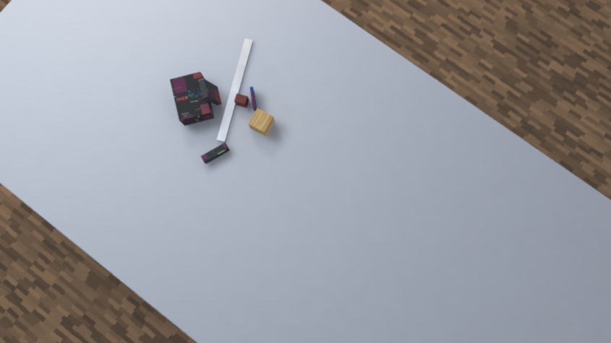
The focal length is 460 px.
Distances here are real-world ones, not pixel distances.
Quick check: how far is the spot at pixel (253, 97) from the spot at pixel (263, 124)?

8 centimetres

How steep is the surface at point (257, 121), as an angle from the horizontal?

0 degrees

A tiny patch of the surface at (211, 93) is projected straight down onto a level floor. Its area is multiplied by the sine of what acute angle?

15 degrees

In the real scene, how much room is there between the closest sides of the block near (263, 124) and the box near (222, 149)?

7 centimetres

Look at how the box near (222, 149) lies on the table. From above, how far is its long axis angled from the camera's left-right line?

30 degrees

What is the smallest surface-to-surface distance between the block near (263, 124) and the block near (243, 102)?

3 centimetres

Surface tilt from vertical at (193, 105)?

90 degrees

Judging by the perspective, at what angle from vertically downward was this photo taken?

9 degrees

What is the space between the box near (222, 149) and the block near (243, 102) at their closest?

10 centimetres

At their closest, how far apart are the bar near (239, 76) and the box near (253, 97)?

3 centimetres

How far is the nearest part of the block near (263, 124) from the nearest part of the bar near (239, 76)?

5 centimetres

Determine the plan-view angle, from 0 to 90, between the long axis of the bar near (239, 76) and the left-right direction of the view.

76 degrees

